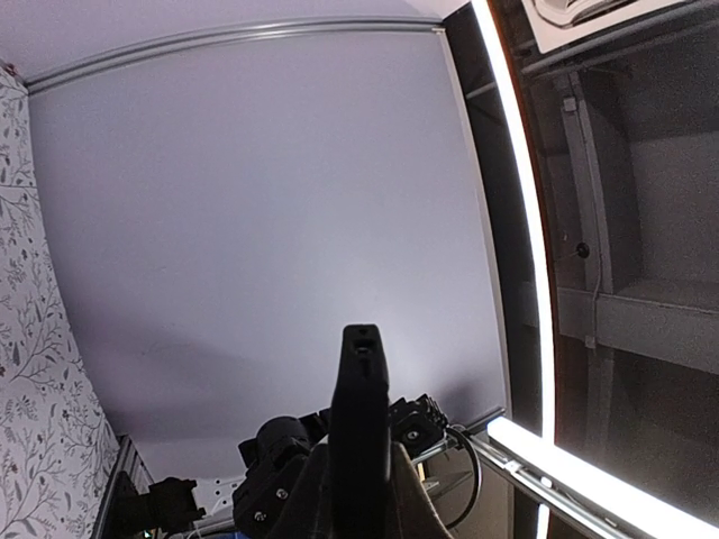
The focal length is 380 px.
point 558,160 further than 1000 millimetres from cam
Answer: Yes.
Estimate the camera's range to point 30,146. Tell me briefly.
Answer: Depth: 494 millimetres.
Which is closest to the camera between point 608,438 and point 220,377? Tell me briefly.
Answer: Point 220,377, I think.
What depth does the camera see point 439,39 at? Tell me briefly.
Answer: Roughly 836 millimetres.
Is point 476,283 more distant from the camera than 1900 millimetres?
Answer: No.
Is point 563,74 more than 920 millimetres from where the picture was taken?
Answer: Yes.
